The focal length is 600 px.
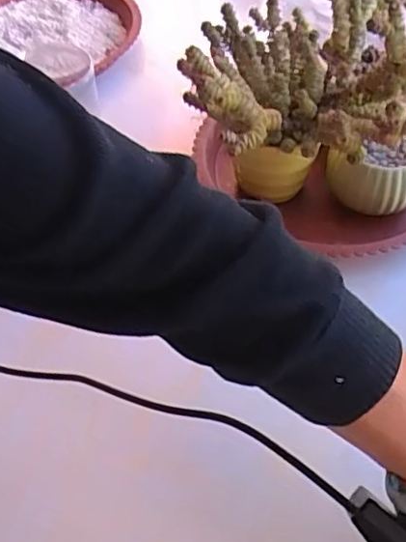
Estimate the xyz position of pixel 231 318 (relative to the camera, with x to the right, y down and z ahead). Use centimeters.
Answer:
(1.3, 2.0, 26.0)

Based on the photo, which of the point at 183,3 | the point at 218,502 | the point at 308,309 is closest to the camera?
the point at 308,309

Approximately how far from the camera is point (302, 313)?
26.0 cm

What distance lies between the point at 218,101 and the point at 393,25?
0.14m

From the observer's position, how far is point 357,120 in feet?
1.50

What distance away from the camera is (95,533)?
0.39 metres

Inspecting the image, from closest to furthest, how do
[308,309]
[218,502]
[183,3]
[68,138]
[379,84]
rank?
1. [68,138]
2. [308,309]
3. [218,502]
4. [379,84]
5. [183,3]

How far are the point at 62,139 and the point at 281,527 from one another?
0.27 m

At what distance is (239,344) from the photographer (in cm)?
26.8

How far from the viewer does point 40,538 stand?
1.285ft

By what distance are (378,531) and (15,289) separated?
0.724 ft

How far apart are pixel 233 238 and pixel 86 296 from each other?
0.227 feet

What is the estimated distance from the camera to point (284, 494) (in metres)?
0.38

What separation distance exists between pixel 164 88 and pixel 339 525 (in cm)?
52.4

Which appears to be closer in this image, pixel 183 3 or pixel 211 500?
pixel 211 500

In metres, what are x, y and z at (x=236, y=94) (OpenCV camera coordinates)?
(0.023, -0.121, 0.407)

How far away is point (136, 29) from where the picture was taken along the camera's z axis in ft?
2.42

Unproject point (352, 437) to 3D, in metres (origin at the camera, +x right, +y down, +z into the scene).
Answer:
(0.077, 0.085, 0.309)

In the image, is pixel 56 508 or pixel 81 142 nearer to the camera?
pixel 81 142

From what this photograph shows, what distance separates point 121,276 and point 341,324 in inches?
3.93

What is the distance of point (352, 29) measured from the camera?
18.91 inches

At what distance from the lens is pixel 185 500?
1.284ft
